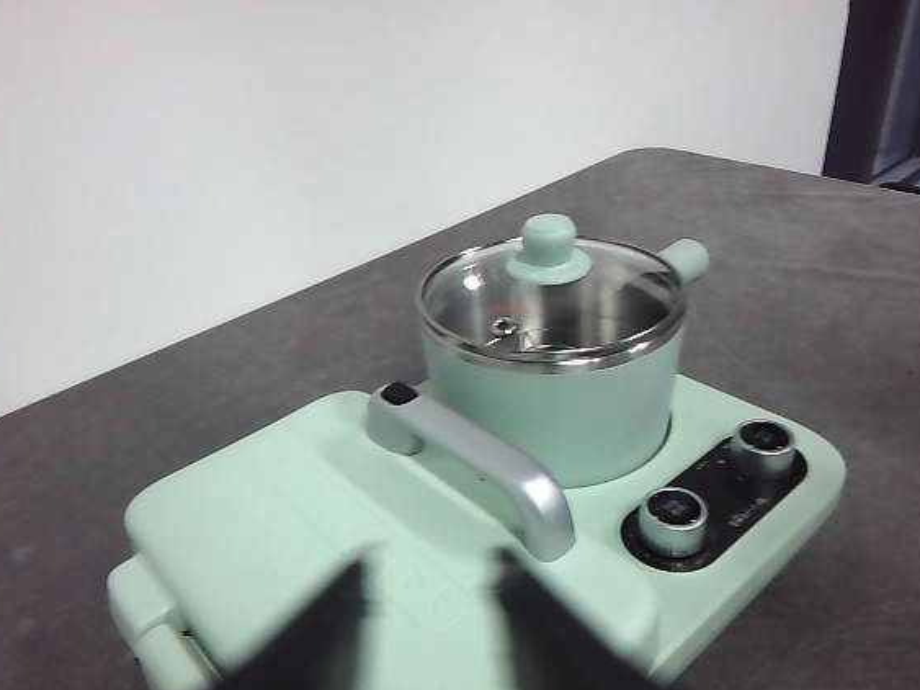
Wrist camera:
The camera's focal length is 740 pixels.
**Question:** How far left or right of the fingertips is the chrome handle seen at column 409, row 421?
**Answer:** left by 14 mm

**Question:** For alignment with the mint-green small steamer seen at column 554, row 327, is a left correction of the hand required?
A) Yes
B) No
**Answer:** B

**Question:** Side of the knob seen at column 674, row 514 with respect to the end effector: left or right?
A) left
B) right
**Answer:** B

